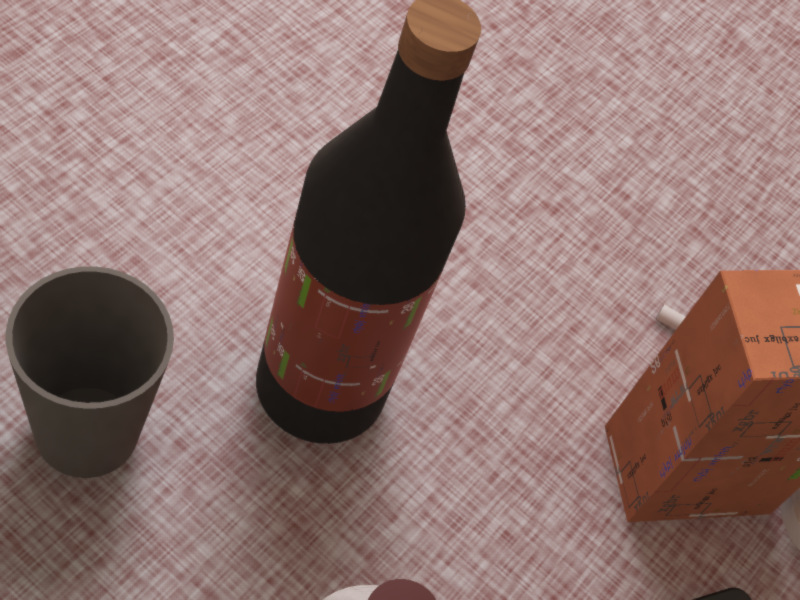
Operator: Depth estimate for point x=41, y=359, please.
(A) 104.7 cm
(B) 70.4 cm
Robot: B
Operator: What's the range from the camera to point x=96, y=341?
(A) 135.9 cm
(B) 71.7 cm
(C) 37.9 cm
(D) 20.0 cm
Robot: B
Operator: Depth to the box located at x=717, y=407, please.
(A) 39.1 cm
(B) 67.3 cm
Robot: B
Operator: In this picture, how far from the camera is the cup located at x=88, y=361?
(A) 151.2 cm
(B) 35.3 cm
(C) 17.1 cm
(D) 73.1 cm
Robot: D
